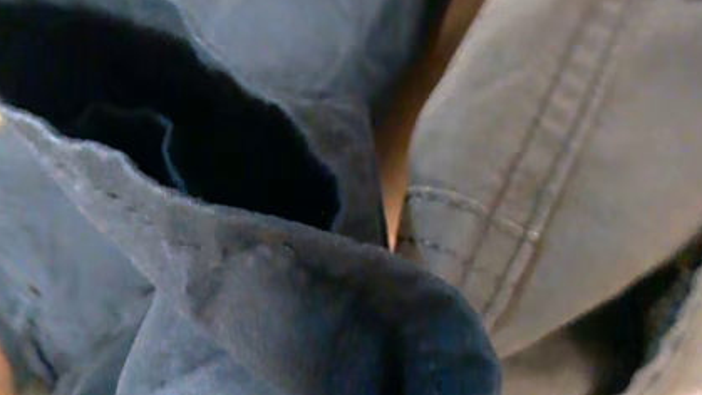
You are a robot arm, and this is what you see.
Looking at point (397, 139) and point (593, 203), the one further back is point (397, 139).
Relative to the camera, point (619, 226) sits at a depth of 0.20m.
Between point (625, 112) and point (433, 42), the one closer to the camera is point (625, 112).
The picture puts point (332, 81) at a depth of 0.32m.
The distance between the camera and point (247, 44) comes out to 0.35m.
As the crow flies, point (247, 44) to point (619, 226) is 0.25m.
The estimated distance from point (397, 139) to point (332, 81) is 0.05m.
